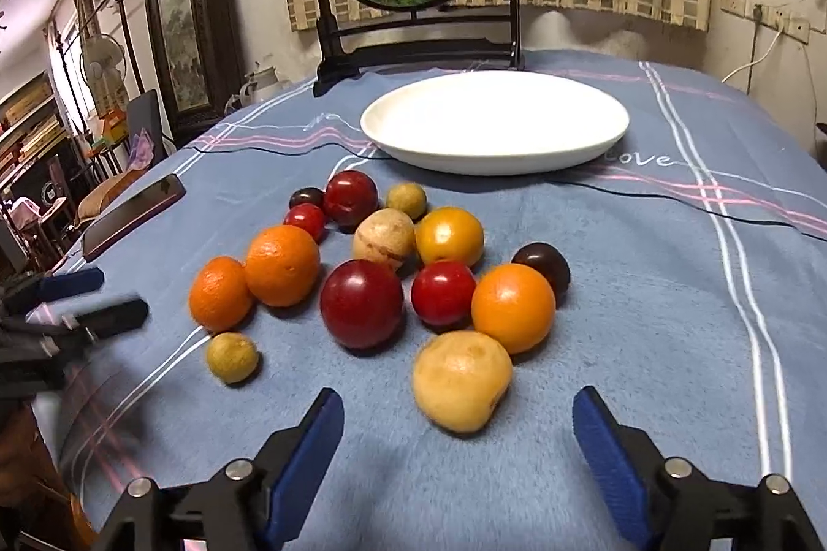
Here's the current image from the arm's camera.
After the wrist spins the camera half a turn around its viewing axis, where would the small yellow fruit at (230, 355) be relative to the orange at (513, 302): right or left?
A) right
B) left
A)

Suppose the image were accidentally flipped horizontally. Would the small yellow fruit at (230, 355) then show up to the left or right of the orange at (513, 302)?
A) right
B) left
A)

